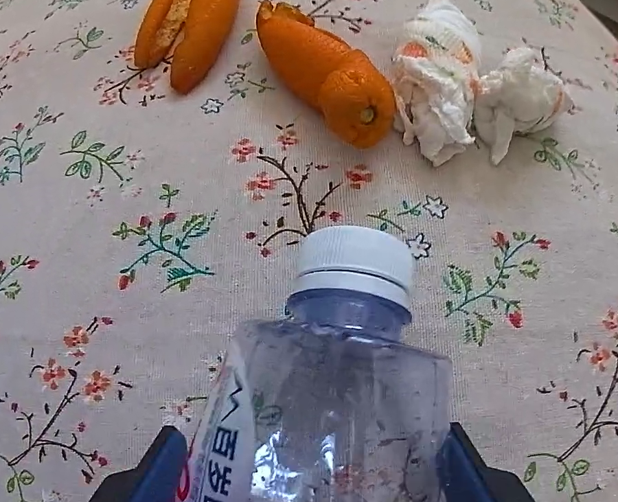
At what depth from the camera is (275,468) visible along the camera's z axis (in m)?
0.085

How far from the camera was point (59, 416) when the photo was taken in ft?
0.399

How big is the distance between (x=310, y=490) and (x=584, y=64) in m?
0.260

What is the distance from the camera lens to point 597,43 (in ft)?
0.690

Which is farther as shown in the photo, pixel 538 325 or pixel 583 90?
pixel 583 90

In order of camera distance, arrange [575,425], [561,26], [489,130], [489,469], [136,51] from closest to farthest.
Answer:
[489,469] < [575,425] < [489,130] < [136,51] < [561,26]

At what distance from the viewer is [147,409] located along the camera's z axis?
12.3 centimetres

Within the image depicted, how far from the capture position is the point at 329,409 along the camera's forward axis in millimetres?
91

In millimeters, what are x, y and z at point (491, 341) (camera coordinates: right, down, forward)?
(61, 28, 129)

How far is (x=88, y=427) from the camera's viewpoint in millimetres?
120

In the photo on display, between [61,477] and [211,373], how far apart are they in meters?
0.068

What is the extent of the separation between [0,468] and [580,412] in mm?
216

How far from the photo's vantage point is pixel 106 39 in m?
0.193

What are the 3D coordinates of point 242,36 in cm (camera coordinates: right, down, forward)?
(-3.2, -10.6, 18.7)

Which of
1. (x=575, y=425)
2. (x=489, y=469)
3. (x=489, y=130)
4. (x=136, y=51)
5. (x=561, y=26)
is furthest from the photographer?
(x=561, y=26)

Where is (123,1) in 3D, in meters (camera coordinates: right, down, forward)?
(-0.107, -0.154, 0.203)

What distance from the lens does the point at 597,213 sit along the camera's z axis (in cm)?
15.1

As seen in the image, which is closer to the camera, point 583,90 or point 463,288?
point 463,288

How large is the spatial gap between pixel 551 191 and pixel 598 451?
4.08 inches

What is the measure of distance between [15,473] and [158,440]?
0.080 metres

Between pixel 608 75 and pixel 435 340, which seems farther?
pixel 608 75

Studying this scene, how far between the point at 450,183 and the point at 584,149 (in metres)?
0.080

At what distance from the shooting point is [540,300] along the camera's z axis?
0.135 m
